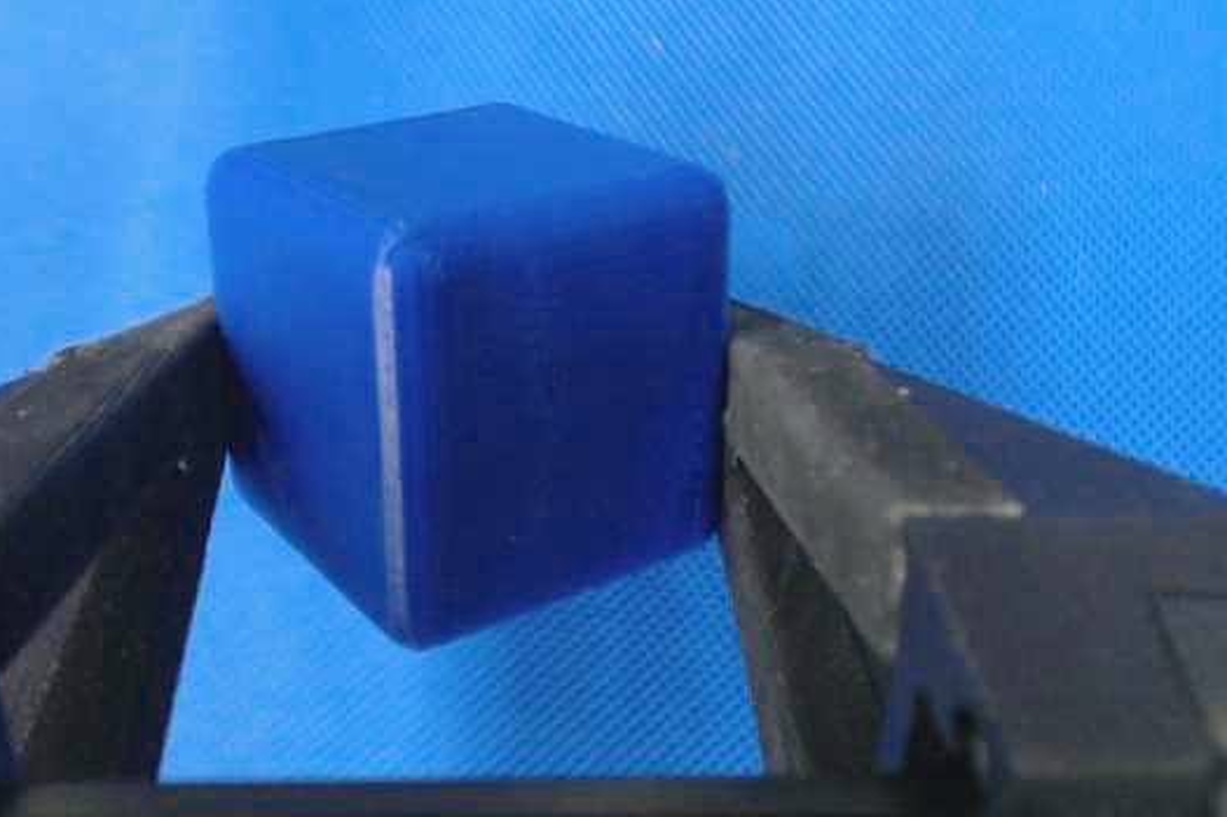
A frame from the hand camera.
Q: What's the grasp width for the block? Reply in plain English.
A: Best guess: 1.7 in.
